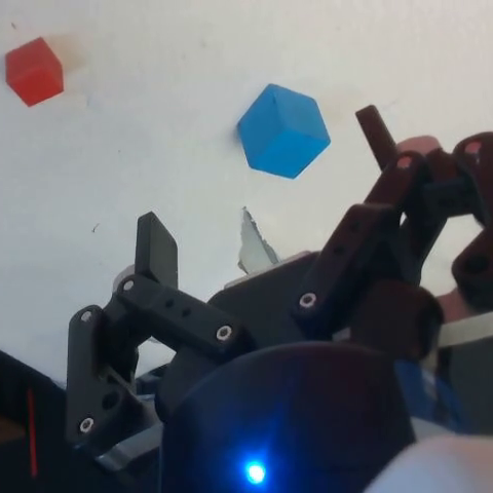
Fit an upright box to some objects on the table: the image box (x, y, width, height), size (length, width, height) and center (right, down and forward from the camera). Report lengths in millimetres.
red cube: [5, 37, 59, 70]; [33, 25, 30]; [-147, -124, 426] mm

